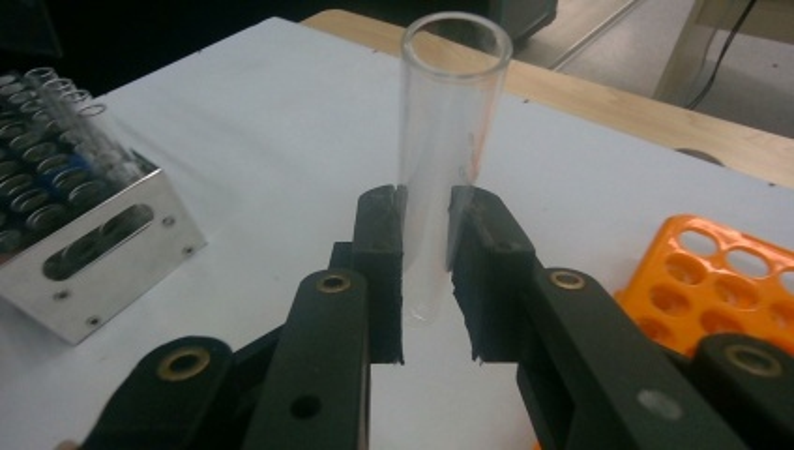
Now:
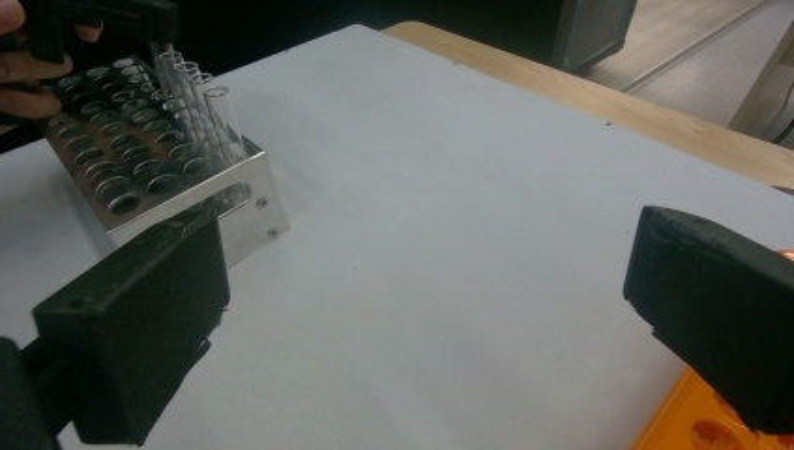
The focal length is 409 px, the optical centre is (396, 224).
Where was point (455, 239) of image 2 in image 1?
hidden
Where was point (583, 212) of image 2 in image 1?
[502, 194]
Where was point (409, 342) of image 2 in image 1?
hidden
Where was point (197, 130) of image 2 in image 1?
[85, 151]
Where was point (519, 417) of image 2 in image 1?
[443, 409]
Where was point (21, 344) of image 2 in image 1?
out of view
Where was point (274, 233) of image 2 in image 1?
[189, 250]
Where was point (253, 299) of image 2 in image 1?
[170, 323]
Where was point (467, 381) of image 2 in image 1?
[391, 381]
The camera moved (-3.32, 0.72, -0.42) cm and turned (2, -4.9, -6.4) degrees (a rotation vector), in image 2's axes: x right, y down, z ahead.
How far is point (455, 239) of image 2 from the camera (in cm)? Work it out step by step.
Same point in image 1: hidden, so can't triangulate
Depth by eye ≈ 30.1 cm
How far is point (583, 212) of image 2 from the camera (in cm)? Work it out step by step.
Same point in image 1: (502, 194)
Lens distortion: small
With the camera's turn undone = (502, 194) rotated by (-2, 4.9, 6.4) degrees = (542, 222)
Shift in x = 542 − 583 = -41 px
Pixels from centre = 542 − 396 = 146 px
Depth = (focal length × move right − pixels from centre × move ahead) ÷ shift = (409 × (-3.32) − 146 × (-0.42)) ÷ (-41) = (-1357.88 − (-61.32)) ÷ (-41) = -1296.56 ÷ (-41) = 31.6 cm
